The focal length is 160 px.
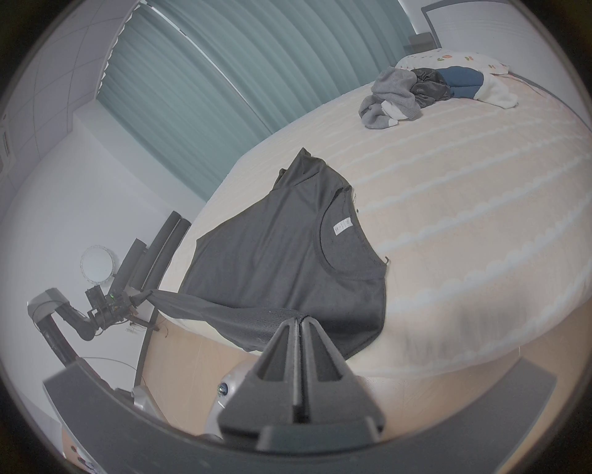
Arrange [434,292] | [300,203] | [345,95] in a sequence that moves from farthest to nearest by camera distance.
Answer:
[345,95], [300,203], [434,292]

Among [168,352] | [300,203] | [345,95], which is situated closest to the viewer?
[300,203]

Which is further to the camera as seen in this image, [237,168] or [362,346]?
[237,168]

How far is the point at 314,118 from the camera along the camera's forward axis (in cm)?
80.0

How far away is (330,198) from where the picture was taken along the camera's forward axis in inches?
11.78

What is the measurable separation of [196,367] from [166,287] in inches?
28.01

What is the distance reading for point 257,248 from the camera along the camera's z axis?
0.34 m

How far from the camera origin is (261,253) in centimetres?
32.2

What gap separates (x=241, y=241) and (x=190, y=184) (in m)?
2.51

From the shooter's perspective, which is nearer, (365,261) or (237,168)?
(365,261)

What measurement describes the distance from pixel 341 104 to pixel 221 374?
1.69 meters

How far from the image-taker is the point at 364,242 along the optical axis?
211 mm

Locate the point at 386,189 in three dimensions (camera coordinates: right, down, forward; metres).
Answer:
(0.153, -0.080, 0.240)

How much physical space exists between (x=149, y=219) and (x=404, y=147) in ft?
9.01

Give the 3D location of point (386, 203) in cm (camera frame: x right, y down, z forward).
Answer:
(14.2, -5.3, 22.7)

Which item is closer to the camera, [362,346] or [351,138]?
[362,346]

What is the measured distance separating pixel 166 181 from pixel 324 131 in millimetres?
2528

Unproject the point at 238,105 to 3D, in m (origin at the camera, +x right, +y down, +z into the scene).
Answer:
(-0.576, -1.324, 1.270)

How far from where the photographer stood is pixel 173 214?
1989 mm

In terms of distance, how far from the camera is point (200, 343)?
0.93m

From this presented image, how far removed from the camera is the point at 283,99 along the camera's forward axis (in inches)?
46.91

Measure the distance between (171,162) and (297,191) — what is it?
2552mm

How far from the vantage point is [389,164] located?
0.27 m
